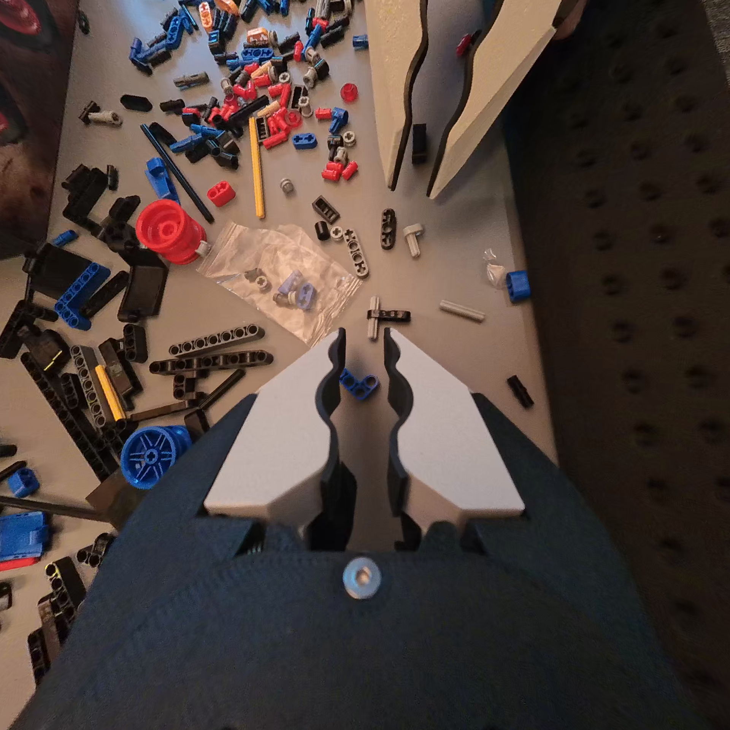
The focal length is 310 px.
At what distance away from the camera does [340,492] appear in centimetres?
15.6

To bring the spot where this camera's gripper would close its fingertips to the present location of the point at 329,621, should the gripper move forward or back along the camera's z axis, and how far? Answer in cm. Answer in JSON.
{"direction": "back", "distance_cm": 10.7}

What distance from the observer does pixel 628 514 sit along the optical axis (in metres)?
0.12

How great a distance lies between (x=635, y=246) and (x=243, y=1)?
29.9 cm

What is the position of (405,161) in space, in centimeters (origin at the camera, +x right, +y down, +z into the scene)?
(2.4, -12.1, 18.3)

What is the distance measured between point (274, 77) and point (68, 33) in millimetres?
183

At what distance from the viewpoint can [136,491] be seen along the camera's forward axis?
0.16m

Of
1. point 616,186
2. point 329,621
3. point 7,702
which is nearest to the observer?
point 329,621

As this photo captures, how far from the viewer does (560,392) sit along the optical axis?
0.458 feet

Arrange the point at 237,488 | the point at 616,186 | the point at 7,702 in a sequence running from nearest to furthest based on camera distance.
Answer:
the point at 237,488, the point at 616,186, the point at 7,702

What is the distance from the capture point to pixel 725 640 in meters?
0.11

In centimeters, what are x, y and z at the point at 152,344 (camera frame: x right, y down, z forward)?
(-12.9, -1.3, 18.6)

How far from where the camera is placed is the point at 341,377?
160mm

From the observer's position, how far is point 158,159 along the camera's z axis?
0.657 feet

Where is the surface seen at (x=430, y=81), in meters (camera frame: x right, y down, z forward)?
(0.041, -0.175, 0.189)

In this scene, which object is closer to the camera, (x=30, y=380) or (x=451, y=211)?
(x=451, y=211)

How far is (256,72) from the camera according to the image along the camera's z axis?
0.20 m

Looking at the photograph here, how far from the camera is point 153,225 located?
0.599 feet

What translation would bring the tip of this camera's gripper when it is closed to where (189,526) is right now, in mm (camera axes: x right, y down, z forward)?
(-35, 47, -92)

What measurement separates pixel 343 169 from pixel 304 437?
0.567ft

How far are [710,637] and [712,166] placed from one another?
7.61 inches

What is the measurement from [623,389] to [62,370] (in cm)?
30.5

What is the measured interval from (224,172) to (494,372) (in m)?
0.21

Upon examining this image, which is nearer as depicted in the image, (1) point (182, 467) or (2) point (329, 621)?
(2) point (329, 621)

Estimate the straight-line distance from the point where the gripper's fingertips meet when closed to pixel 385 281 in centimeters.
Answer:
4.0

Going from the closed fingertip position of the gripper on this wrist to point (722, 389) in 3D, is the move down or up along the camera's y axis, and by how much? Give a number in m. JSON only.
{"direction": "down", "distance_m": 0.026}

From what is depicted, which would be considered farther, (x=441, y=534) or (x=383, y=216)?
(x=383, y=216)
